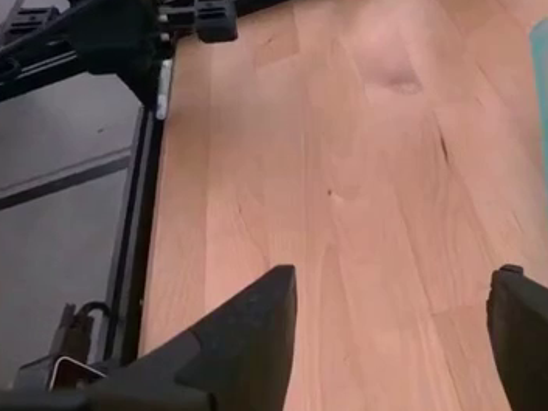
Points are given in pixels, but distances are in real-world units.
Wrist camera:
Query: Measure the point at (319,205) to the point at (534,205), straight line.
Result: 0.146 metres.
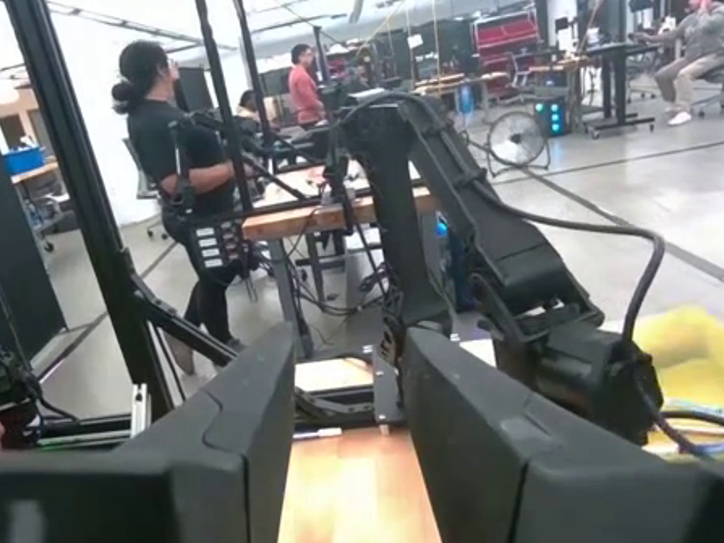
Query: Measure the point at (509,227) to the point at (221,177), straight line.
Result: 1.663 metres.
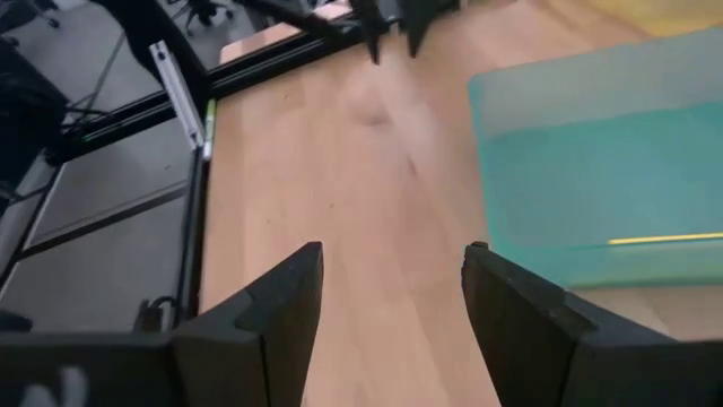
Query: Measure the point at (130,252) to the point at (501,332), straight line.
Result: 1.907 metres.
